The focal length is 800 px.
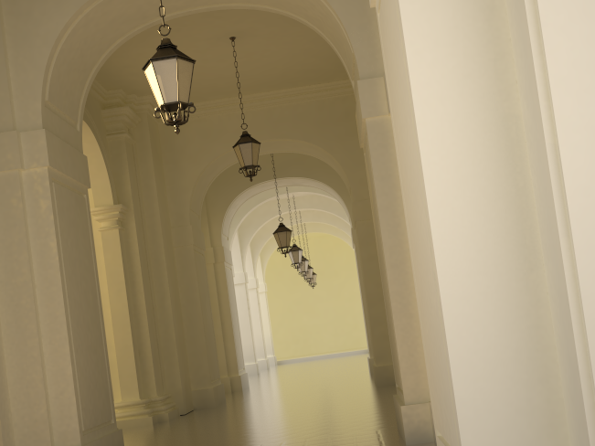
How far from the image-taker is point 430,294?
15.3ft

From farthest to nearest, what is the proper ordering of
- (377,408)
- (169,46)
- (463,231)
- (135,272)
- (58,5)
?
(135,272)
(377,408)
(58,5)
(169,46)
(463,231)

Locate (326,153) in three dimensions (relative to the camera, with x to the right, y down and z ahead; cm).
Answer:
(64, -151, 1777)

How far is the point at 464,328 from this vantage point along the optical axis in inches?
164

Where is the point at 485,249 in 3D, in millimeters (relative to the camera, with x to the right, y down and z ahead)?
(984, 140, 4204)

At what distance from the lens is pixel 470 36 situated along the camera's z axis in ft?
14.3

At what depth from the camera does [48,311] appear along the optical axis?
8874 mm

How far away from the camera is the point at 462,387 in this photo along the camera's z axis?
4.12m

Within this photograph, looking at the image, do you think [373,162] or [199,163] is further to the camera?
[199,163]

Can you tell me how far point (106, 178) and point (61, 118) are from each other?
18.3 ft

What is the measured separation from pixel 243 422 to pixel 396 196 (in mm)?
5835

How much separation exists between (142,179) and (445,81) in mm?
13030

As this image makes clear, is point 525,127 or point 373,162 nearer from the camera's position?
point 525,127

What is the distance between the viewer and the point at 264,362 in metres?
34.2

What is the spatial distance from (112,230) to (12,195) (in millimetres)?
6542

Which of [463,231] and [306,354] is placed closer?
[463,231]

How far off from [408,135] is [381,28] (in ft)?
3.82

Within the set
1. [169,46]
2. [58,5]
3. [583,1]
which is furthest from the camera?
[58,5]

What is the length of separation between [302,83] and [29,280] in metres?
9.75

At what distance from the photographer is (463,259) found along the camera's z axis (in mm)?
4203

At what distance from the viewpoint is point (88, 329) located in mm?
9557

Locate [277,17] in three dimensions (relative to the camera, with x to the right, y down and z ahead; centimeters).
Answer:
(-34, -339, 1373)

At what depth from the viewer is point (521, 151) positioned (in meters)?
4.26
